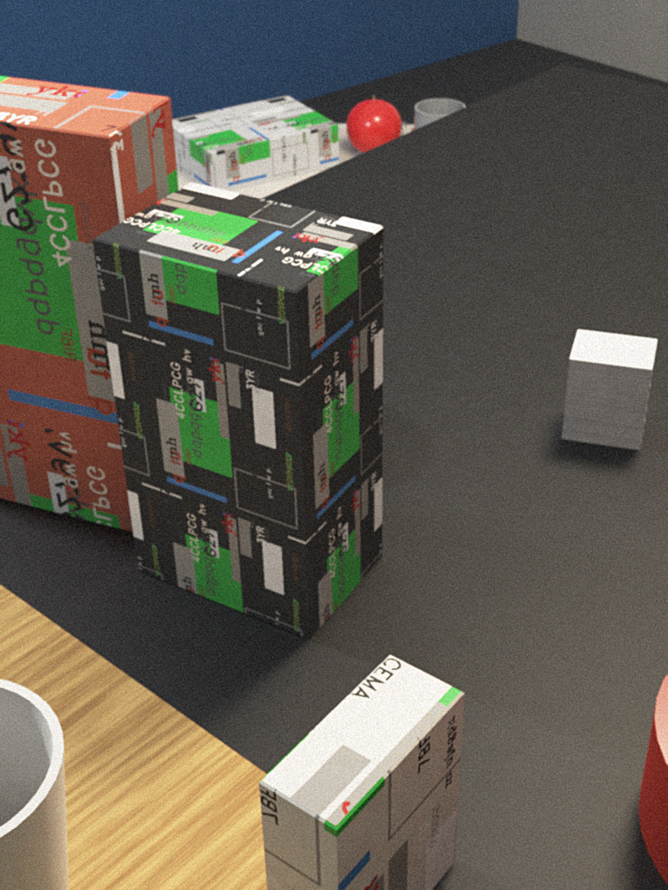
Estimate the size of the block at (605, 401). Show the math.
Actual span ≈ 5.8 cm
Opposite edges: (600, 443), (615, 335)
Span in pixels = sqrt((615 - 600)^2 + (443 - 335)^2) = 109 px
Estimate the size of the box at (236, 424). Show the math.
Actual span ≈ 18.3 cm
Opposite edges: (236, 609), (238, 193)
Span in pixels = sqrt((238 - 236)^2 + (609 - 193)^2) = 416 px
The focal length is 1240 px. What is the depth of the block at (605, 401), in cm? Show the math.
Distance = focal length * actual span / span in pixels = 1240 * 5.8 / 109 = 66.0 cm
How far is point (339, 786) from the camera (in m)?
0.367
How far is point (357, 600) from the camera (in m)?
0.564
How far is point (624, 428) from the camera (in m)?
0.654
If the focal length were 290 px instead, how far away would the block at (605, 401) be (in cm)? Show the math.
Distance = focal length * actual span / span in pixels = 290 * 5.8 / 109 = 15.4 cm
